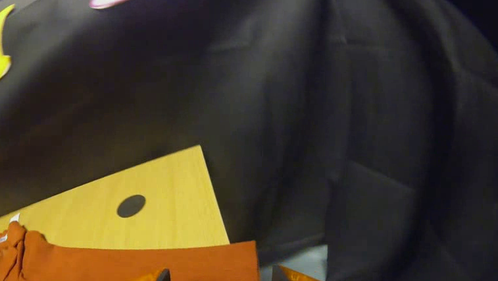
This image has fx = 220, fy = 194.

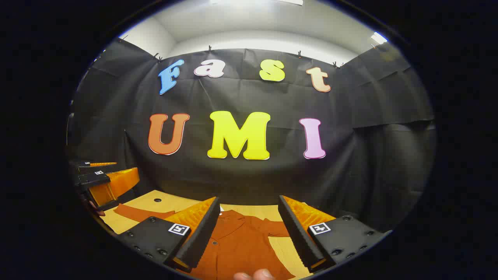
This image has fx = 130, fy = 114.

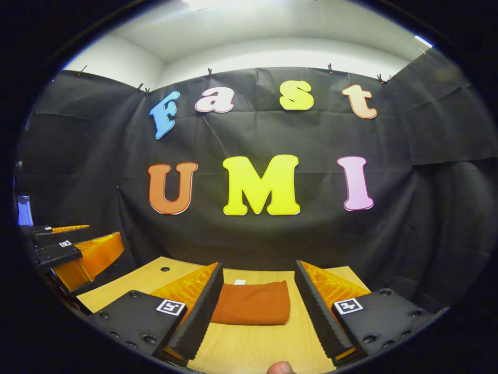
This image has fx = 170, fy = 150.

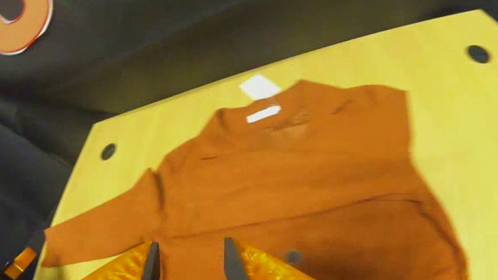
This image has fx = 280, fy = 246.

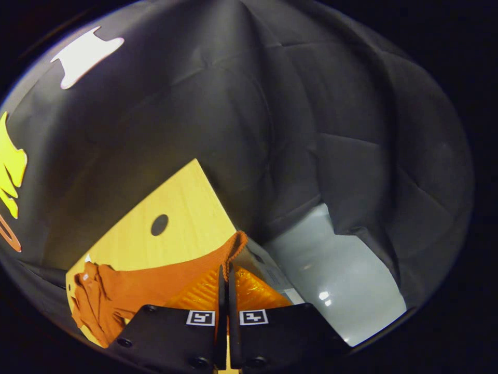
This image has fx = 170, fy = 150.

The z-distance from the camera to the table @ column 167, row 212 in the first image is 0.266 m.
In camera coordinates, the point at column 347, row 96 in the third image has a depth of 0.728 m.
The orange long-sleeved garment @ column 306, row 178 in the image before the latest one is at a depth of 0.370 m.
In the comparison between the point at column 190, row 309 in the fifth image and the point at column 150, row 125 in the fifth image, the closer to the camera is the point at column 190, row 309 in the fifth image.
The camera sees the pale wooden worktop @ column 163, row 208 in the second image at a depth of 0.509 m.
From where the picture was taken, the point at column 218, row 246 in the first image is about 0.196 m away.
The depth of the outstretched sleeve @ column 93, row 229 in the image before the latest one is 0.478 m.
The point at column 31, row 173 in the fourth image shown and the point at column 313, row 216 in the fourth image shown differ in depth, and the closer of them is the point at column 313, row 216 in the fourth image shown.
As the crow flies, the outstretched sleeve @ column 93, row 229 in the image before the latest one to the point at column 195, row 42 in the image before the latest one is 0.488 m.
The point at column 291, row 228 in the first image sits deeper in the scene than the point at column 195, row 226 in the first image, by 0.440 m.
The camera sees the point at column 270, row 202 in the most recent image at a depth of 0.668 m.
